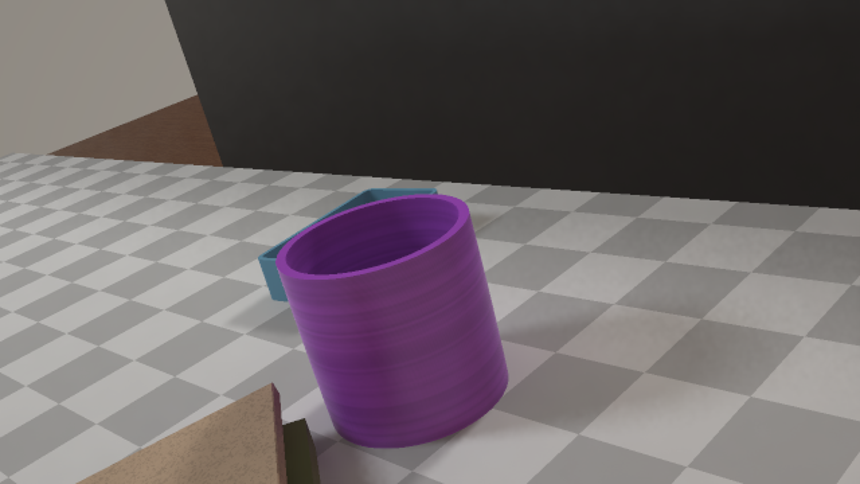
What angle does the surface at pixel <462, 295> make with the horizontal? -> 90 degrees
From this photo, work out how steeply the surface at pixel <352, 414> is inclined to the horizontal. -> 89 degrees
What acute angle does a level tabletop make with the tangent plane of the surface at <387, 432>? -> 88 degrees
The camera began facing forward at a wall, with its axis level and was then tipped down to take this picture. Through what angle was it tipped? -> 21 degrees
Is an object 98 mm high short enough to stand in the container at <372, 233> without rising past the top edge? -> No
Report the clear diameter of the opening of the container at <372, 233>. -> 71 mm
